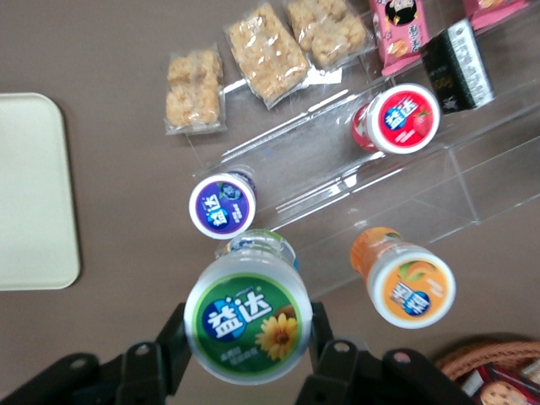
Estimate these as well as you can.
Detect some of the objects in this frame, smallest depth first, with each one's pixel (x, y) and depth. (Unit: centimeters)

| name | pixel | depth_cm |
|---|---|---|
| orange gum bottle | [410, 287] | 21.3 |
| pink snack package | [400, 26] | 34.4 |
| red cookie package | [490, 384] | 38.7 |
| brown wicker basket | [513, 355] | 40.9 |
| clear plastic display rack | [317, 188] | 42.9 |
| white plastic tray | [39, 240] | 44.8 |

